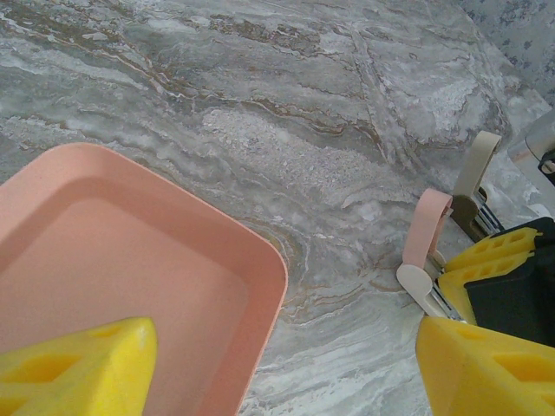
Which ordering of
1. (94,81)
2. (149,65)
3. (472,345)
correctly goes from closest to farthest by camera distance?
(472,345) → (94,81) → (149,65)

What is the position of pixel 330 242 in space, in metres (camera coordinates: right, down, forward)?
(0.035, 0.024, 0.247)

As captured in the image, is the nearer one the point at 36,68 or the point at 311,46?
the point at 36,68

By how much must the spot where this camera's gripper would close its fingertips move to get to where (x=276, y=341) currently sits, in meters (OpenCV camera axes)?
(-0.005, 0.043, 0.106)

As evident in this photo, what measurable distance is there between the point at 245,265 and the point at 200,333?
0.044m

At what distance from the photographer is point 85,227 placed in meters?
0.187

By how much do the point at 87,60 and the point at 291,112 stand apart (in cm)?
15.8

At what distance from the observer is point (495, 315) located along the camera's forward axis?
18.7 centimetres

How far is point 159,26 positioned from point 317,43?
160 millimetres

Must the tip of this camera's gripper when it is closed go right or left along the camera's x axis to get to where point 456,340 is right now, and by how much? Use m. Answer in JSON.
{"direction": "right", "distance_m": 0.037}

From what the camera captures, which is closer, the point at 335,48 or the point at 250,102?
the point at 250,102

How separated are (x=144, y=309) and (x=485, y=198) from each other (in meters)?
0.293

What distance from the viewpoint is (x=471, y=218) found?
0.979 ft

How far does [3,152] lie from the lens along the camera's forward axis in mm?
190

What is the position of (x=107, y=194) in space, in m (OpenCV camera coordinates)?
(-0.100, -0.008, 0.195)

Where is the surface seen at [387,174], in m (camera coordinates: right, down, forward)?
(0.094, -0.030, 0.303)

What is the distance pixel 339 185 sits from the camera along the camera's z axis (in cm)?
27.6

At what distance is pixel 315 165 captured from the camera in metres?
0.275

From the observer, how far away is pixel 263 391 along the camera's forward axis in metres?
0.184

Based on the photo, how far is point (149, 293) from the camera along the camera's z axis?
0.184 meters

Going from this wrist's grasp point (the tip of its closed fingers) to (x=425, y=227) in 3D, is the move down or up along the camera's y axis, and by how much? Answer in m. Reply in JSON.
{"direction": "up", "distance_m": 0.023}

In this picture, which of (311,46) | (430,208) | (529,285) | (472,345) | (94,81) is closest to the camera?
(472,345)

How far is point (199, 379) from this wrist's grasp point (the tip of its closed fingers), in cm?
10.6

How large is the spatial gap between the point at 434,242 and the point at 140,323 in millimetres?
203

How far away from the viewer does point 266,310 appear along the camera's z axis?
171mm

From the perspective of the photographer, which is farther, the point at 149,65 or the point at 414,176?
the point at 414,176

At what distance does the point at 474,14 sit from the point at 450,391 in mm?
741
